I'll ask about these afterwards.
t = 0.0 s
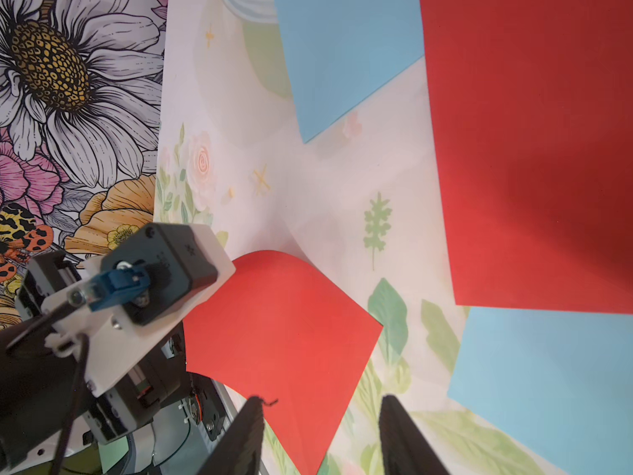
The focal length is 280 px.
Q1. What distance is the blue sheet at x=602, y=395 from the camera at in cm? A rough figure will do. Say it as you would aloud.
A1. twelve centimetres

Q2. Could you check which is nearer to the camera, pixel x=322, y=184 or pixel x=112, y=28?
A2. pixel x=322, y=184

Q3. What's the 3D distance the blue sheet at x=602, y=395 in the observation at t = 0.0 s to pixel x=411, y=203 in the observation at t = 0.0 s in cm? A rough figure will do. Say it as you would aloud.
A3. twelve centimetres

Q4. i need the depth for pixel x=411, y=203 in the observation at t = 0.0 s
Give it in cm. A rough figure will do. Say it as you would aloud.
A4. seventeen centimetres

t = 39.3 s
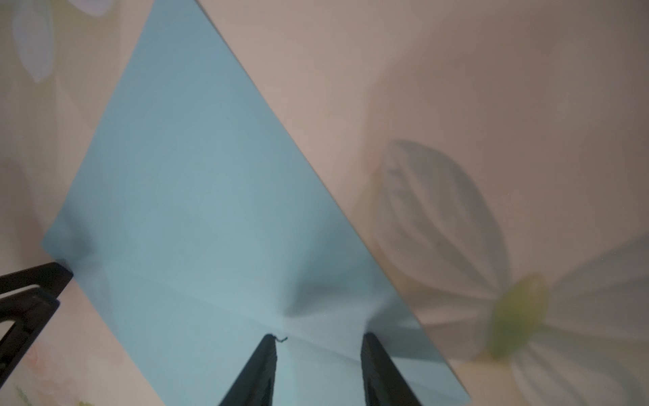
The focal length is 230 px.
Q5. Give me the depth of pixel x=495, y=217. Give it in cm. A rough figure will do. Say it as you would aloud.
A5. seven centimetres

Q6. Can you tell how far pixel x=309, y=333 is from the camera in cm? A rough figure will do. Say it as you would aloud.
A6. eleven centimetres

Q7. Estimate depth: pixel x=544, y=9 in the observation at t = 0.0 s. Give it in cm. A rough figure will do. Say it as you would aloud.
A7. twelve centimetres

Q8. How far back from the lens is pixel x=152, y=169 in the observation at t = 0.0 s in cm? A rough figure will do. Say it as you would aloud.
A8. fifty-six centimetres

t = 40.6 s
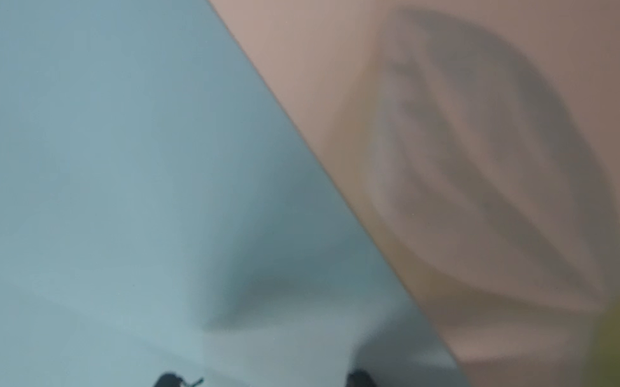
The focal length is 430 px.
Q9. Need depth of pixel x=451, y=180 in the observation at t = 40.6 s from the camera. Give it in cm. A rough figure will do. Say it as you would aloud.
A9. nine centimetres

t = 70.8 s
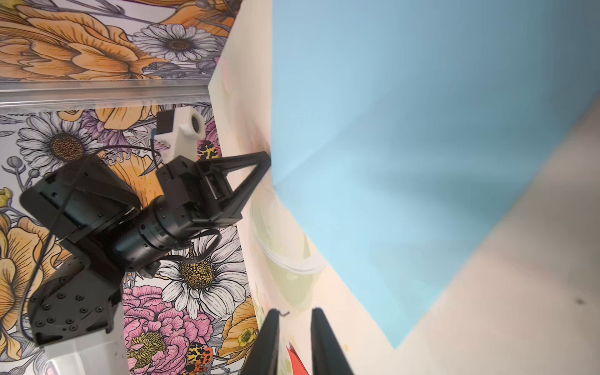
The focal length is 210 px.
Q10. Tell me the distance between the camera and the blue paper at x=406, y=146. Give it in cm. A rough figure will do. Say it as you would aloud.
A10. ten centimetres

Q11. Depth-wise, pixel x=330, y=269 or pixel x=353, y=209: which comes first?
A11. pixel x=353, y=209

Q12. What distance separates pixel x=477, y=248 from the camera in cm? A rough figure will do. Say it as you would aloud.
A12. nine centimetres

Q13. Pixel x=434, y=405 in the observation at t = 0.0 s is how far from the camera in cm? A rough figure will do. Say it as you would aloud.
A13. seventeen centimetres

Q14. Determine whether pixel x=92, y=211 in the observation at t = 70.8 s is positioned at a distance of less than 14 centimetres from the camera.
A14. no

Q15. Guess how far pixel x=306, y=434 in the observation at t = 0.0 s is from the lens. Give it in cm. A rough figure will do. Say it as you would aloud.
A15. twenty-seven centimetres

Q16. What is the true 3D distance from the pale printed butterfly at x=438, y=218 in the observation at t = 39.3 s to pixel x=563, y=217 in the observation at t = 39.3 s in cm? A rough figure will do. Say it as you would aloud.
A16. three centimetres

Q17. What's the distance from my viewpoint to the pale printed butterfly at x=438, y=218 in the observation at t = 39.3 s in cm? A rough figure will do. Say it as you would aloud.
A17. eight centimetres

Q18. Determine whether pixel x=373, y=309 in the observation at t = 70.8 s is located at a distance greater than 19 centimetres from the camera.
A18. no

